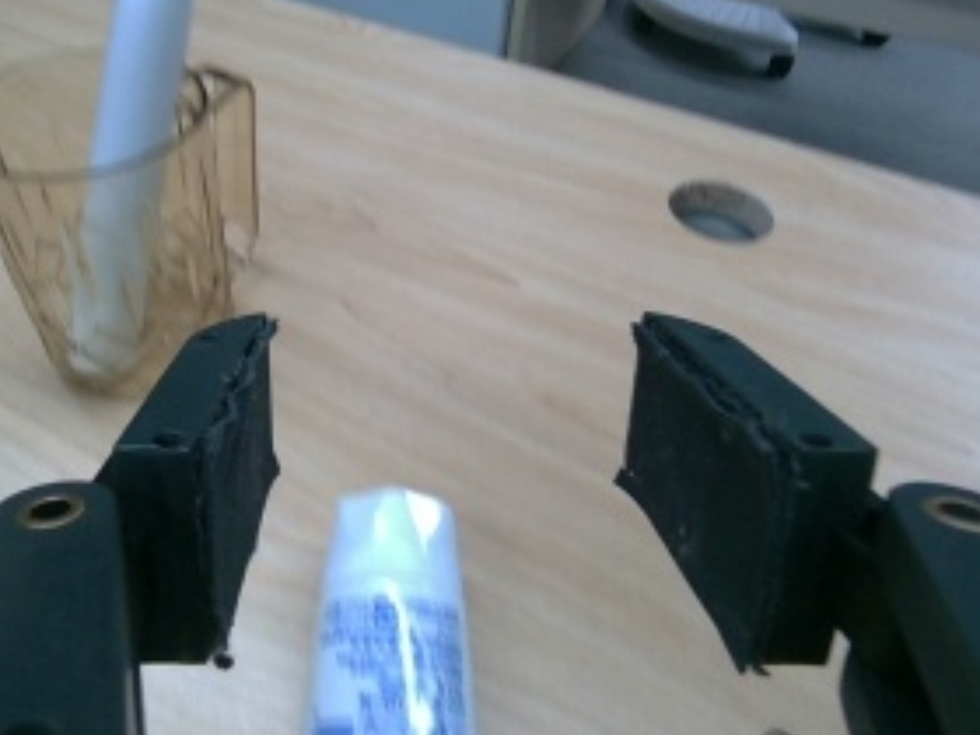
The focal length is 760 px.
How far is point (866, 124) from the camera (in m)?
1.63
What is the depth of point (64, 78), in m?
0.26
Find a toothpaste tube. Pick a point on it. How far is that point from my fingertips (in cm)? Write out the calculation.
Where the fingertips would meet: at (447, 366), depth: about 11.2 cm
Toothpaste tube: at (390, 631), depth: about 18.3 cm
Ahead = object depth - fingertip depth = 18.3 - 11.2 = 7.1 cm
Right of the fingertips: about -0.8 cm
Down from the fingertips: about 6.8 cm
Distance = sqrt(ahead^2 + right^2 + down^2) = sqrt(7.1^2 + (-0.8)^2 + 6.8^2) = 9.9 cm
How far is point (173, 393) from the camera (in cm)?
8.1
